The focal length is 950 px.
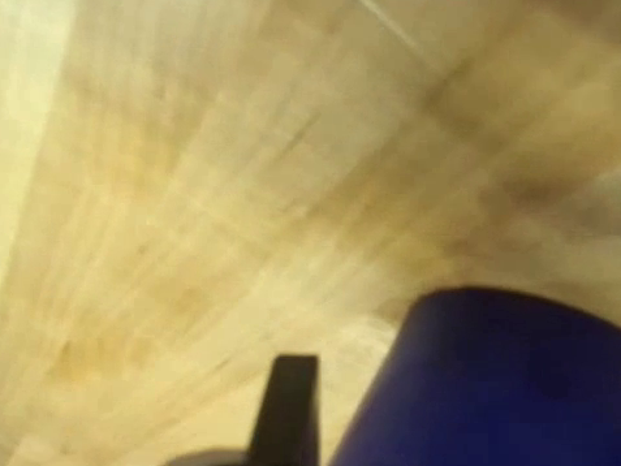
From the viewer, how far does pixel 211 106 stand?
0.170 meters

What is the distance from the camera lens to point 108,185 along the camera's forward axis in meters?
0.216

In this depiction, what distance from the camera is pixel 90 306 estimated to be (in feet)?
0.971

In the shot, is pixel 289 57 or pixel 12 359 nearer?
pixel 289 57

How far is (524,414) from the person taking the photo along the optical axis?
0.163 meters

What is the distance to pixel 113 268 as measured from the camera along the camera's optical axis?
258 mm

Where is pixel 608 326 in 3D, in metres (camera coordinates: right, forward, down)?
(0.054, 0.169, 0.017)

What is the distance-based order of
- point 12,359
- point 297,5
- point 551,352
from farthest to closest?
point 12,359 > point 551,352 > point 297,5

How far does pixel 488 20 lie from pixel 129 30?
66 millimetres

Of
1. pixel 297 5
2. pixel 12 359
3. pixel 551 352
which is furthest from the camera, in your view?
pixel 12 359

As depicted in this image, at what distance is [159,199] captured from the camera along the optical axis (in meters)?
0.210

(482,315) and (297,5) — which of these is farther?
(482,315)

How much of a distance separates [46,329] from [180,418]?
0.061m

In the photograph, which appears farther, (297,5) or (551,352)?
(551,352)

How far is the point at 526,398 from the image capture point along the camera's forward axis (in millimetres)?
164

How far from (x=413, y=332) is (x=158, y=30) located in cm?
7.5

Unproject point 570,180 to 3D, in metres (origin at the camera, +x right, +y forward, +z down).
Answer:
(0.039, 0.140, -0.008)

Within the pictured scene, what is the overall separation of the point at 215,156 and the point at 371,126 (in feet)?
0.136

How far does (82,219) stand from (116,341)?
8.5cm

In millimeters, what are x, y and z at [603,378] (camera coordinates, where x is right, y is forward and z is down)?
(52, 166, 26)

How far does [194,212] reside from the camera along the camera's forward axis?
207mm

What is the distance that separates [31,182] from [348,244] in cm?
8.7

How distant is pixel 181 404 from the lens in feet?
1.151
